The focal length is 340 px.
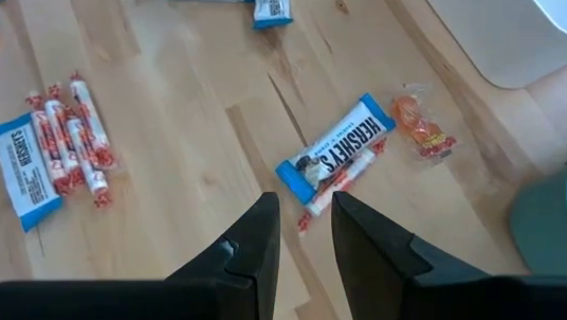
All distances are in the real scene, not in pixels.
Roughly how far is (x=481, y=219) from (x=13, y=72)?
394mm

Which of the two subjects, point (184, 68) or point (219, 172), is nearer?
point (219, 172)

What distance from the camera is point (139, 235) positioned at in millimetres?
252

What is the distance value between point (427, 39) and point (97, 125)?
0.274 m

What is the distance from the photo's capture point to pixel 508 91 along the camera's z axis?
26.7 centimetres

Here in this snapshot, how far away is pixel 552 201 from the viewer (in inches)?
7.32

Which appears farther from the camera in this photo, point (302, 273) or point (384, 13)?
point (384, 13)

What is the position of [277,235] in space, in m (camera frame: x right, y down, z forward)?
(-0.001, 0.018, 0.082)

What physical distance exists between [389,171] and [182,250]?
162mm

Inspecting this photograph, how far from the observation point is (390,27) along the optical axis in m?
0.285

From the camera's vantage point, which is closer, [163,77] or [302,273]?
[302,273]

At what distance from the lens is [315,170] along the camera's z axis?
24.8 centimetres

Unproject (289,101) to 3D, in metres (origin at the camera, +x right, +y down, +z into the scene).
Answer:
(0.005, -0.047, 0.273)

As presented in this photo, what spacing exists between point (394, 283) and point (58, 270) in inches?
10.46

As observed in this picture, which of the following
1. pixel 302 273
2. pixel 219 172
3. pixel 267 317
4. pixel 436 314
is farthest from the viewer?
pixel 219 172

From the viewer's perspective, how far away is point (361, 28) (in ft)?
0.937

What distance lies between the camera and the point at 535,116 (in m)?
0.261

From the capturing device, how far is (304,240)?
0.809 feet

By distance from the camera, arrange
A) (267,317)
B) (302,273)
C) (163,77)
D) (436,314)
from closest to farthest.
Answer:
1. (436,314)
2. (267,317)
3. (302,273)
4. (163,77)

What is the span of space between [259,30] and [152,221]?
0.177 m

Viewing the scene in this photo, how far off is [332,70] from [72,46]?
226mm

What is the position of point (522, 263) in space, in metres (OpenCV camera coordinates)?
(0.163, 0.070, 0.236)

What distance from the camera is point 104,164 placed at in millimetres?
262
